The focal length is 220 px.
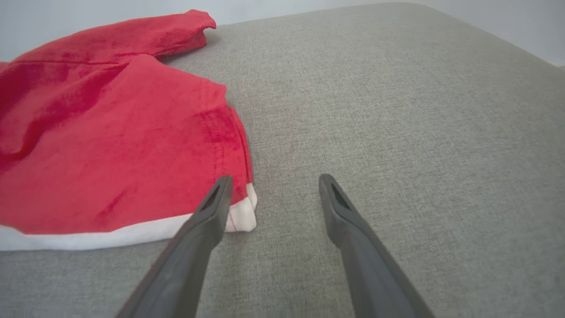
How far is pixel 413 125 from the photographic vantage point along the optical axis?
149 millimetres

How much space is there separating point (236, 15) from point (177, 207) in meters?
0.53

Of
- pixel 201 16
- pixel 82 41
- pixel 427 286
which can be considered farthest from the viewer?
pixel 201 16

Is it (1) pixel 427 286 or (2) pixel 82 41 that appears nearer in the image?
(1) pixel 427 286

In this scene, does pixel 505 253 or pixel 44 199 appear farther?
pixel 44 199

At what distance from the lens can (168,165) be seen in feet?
0.43

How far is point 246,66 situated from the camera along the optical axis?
0.21 m

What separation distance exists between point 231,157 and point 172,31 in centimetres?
18.8

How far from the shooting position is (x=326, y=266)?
105mm

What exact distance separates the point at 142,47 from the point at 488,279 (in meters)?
0.31

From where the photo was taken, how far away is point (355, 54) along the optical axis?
213mm

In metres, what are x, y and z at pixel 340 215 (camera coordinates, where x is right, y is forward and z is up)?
(0.022, 0.085, -0.016)

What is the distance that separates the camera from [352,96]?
6.77 inches

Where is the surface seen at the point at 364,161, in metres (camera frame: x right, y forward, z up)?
(0.050, 0.135, 0.009)

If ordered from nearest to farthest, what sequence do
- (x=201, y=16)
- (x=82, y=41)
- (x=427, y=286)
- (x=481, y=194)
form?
(x=427, y=286), (x=481, y=194), (x=82, y=41), (x=201, y=16)

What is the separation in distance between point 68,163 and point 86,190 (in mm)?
33

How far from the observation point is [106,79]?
7.10 inches

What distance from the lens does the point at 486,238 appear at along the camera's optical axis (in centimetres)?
10.5

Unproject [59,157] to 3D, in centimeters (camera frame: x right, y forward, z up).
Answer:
(-16.0, 14.8, 1.3)

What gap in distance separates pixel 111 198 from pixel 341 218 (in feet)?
0.43

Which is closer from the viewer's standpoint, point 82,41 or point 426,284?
point 426,284

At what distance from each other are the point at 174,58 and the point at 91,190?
178mm

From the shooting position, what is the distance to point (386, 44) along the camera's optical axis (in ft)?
0.73
